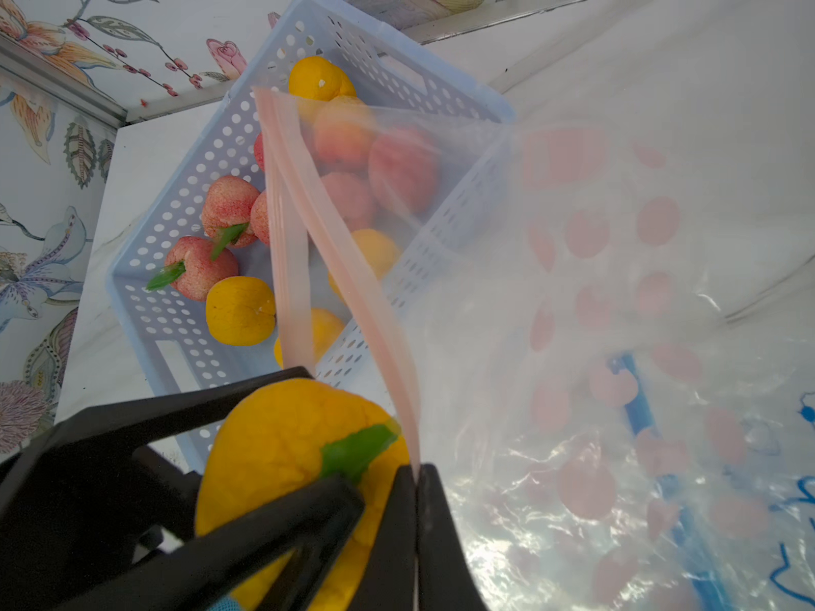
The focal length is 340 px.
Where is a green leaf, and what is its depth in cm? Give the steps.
Location: (349, 454)
Opposite edges: (320, 473), (393, 442)
Apparent size = sqrt((393 - 320)^2 + (473 - 442)^2) = 79 px
Actual size ≈ 2.0 cm
Depth = focal length * actual size / apparent size = 340 * 2.0 / 79 = 8.6 cm
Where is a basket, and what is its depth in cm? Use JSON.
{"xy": [400, 77], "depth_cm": 28.7}
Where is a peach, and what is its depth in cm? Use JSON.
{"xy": [229, 200], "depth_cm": 32.7}
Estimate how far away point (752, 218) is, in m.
0.23
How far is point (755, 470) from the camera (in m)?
0.21
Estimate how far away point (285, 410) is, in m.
0.10
